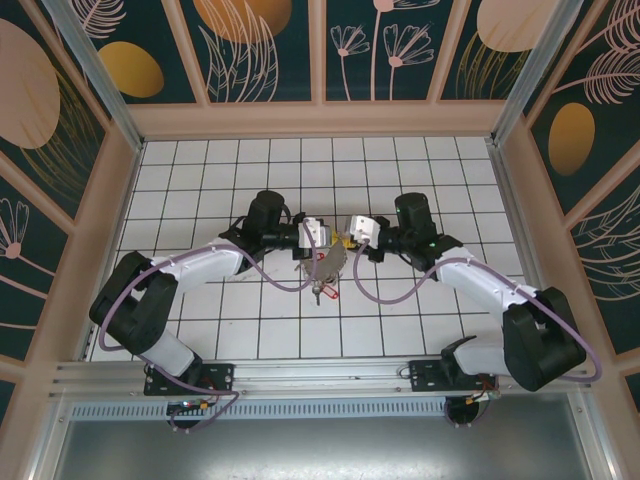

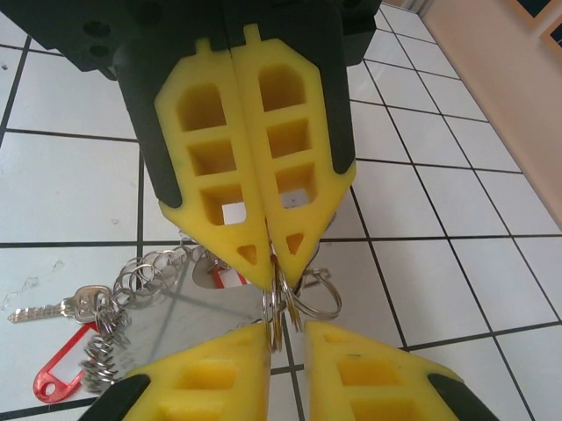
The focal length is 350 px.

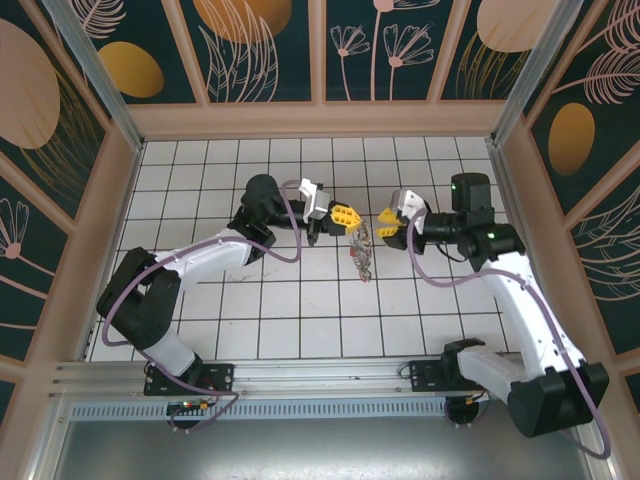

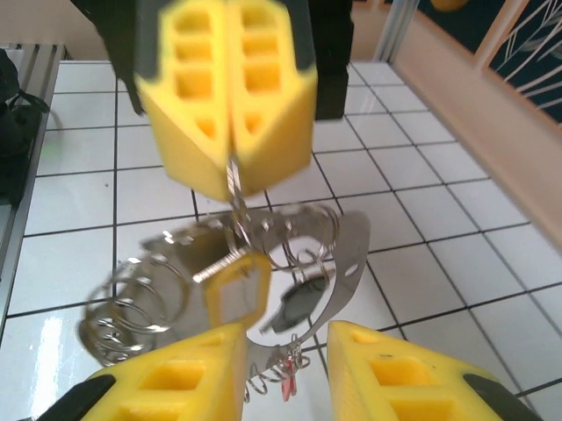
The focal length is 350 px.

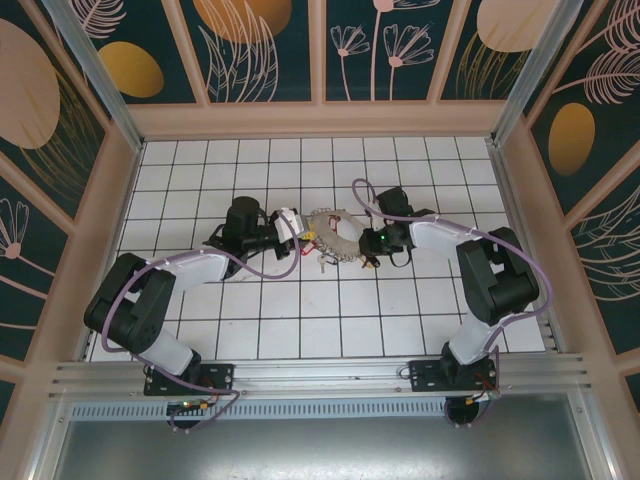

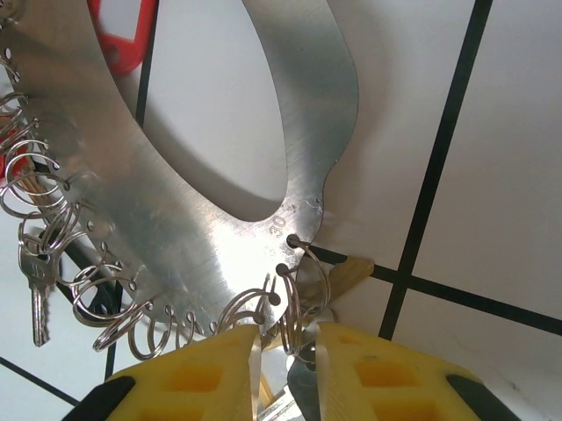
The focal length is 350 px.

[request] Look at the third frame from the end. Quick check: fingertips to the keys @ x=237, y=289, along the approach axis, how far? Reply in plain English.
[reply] I'd say 16 mm.
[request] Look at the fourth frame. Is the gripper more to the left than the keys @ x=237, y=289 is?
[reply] no
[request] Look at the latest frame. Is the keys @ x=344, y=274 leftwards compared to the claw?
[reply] no
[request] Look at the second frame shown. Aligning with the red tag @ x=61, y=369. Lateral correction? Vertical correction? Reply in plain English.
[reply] 128 mm to the left and 95 mm down, then it's aligned.
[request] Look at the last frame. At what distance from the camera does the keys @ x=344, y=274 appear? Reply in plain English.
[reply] Looks like 104 mm.
